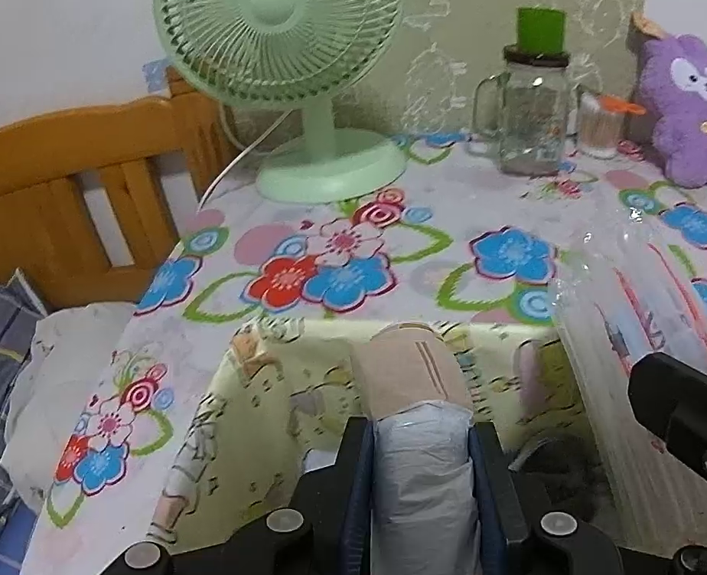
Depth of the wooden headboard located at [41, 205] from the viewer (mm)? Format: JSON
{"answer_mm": 676}
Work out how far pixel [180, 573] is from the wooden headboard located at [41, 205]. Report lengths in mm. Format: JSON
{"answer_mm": 818}
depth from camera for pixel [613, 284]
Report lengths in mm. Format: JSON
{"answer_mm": 128}
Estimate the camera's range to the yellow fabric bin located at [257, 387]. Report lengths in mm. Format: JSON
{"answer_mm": 190}
